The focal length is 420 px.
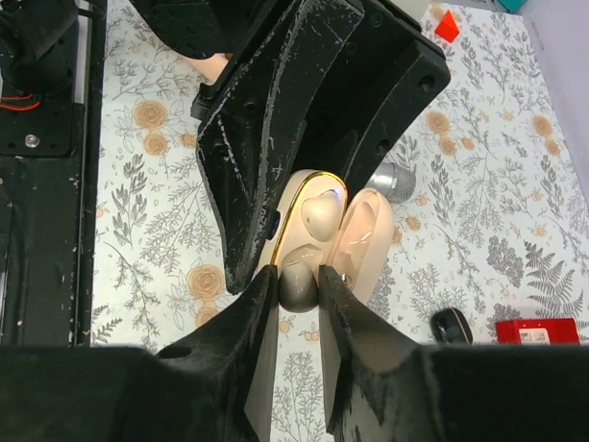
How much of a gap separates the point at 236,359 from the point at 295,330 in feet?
1.32

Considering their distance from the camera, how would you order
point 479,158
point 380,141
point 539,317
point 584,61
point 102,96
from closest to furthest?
point 380,141 < point 102,96 < point 539,317 < point 479,158 < point 584,61

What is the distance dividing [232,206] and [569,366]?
16.5cm

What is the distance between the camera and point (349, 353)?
0.236 feet

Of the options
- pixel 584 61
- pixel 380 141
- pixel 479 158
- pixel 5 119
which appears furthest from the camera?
pixel 584 61

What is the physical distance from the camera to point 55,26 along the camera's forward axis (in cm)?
39.0

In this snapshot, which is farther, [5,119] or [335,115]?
[5,119]

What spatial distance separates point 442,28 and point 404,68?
602 mm

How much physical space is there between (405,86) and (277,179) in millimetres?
67

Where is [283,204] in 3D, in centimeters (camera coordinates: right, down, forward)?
(-0.4, -0.7, 16.5)

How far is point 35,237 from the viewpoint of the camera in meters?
0.42

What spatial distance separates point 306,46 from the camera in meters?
0.15

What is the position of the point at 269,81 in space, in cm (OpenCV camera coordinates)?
(-1.1, -5.9, 17.6)

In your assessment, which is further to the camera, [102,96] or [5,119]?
[102,96]

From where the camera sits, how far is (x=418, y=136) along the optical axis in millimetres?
599

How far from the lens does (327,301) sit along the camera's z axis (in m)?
0.11

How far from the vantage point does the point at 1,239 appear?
0.41m

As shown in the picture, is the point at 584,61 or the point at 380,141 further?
the point at 584,61

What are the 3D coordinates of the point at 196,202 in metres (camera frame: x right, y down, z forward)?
(-0.113, -0.022, 0.482)

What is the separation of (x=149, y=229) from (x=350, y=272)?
352 millimetres

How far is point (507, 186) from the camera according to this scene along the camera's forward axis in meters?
0.61

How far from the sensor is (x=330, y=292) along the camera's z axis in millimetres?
113

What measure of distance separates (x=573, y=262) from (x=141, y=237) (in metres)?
0.59
